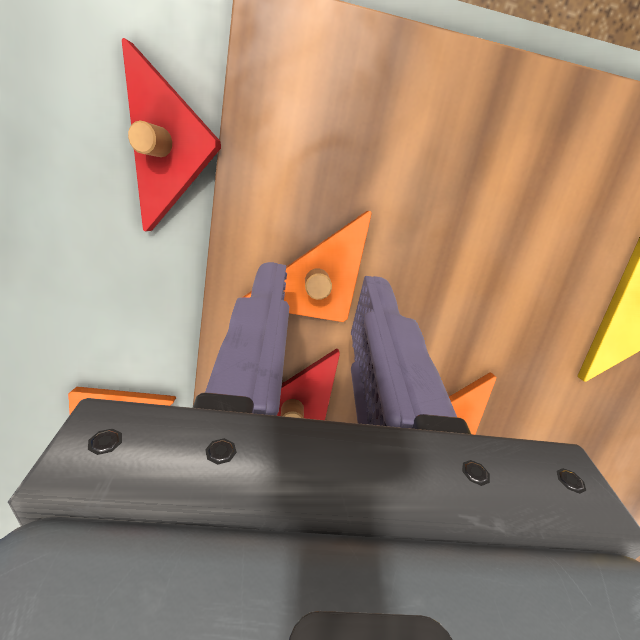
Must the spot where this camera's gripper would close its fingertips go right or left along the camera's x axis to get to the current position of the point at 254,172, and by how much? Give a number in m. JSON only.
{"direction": "left", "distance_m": 0.030}

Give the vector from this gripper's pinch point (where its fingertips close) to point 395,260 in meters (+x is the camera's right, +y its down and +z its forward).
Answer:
(0.038, -0.022, 0.034)

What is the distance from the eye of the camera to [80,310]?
7.64 inches

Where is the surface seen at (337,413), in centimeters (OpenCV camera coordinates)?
(1.0, 5.4, 21.4)

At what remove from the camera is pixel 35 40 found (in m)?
0.156

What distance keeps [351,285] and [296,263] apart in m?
0.029

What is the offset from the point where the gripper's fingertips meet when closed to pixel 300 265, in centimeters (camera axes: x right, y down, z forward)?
(-1.0, -1.8, 2.6)

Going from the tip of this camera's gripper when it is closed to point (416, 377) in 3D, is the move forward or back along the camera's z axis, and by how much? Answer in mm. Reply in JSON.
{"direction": "back", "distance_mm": 56}

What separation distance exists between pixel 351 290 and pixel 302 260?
0.029 m

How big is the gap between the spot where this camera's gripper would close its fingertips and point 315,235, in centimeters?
4.3

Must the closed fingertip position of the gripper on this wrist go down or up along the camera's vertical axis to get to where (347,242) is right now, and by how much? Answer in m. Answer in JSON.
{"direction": "up", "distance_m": 0.029}

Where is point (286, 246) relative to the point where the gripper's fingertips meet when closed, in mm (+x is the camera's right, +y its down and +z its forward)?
(-17, -28, 29)

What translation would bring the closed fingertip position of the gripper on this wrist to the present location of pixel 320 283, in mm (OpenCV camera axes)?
(0, -8, 15)

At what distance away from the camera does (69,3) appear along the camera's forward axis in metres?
0.153

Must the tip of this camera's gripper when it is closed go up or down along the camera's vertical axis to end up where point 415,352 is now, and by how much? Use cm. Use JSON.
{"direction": "down", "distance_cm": 1.8}

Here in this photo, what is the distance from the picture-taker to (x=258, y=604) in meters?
0.042

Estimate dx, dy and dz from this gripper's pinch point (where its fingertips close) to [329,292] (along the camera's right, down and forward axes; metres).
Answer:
(0.004, -0.004, 0.017)

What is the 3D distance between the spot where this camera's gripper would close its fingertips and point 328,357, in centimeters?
5.2

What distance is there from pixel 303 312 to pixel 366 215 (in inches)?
2.21

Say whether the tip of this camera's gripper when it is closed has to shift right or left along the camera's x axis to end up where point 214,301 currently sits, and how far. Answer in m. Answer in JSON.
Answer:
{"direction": "left", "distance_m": 0.054}
